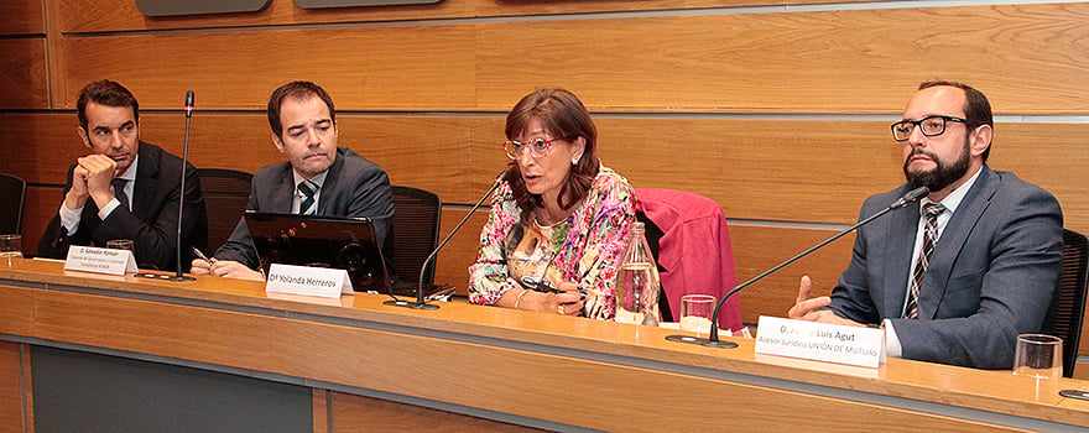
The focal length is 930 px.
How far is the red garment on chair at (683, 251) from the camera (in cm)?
245.9
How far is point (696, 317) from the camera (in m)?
1.771
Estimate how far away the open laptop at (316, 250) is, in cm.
215.6
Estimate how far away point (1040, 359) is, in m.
1.469
